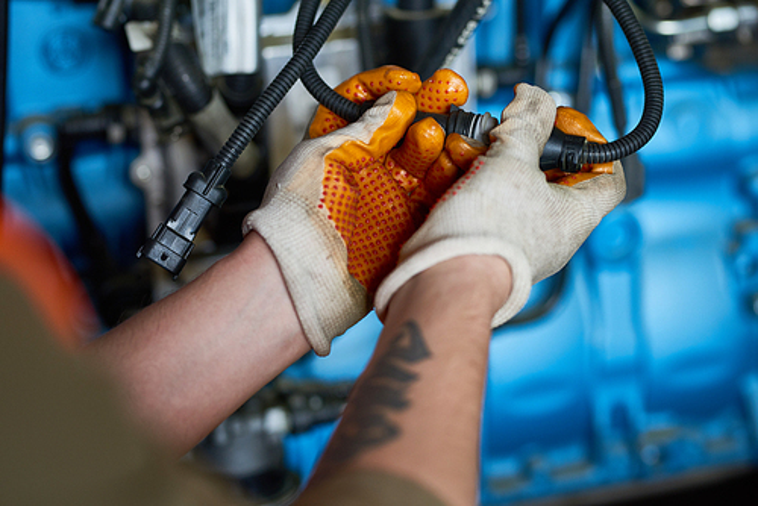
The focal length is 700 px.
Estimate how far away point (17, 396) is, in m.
0.261
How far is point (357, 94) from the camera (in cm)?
50.6
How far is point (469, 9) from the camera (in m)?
0.550
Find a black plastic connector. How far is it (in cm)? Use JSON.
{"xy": [187, 218], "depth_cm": 48.6}
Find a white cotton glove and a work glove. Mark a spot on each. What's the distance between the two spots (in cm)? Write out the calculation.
White cotton glove: pixel (316, 229), depth ~ 47.5 cm
Work glove: pixel (358, 194), depth ~ 50.4 cm
Offset in the image plane ~ 3.8 cm
Depth offset = 50.4 - 47.5 = 2.9 cm
Distance = sqrt(offset in the image plane**2 + depth offset**2) = sqrt(3.8**2 + 2.9**2) = 4.8 cm
